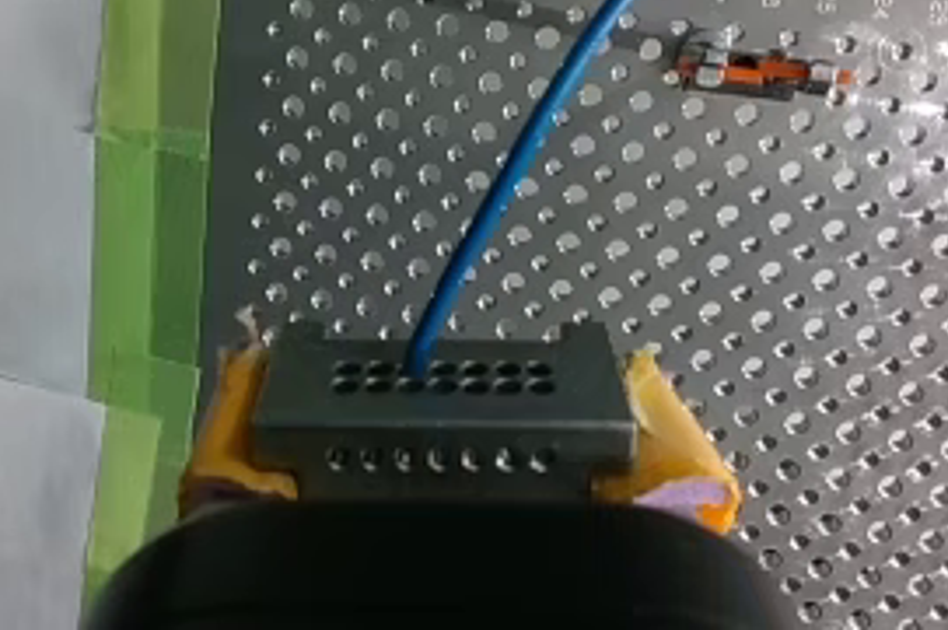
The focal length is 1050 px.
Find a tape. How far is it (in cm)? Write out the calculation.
Location: (155, 54)
Edge pixels: (94, 254), (205, 260)
Span in pixels = sqrt((205 - 94)^2 + (260 - 254)^2) = 111 px
True span ≈ 5.1 cm
Distance from the camera = focal length * true span / span in pixels = 1050 * 5.1 / 111 = 48.2 cm
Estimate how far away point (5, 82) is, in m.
0.454
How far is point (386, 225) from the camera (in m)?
0.438
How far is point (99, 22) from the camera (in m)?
0.441
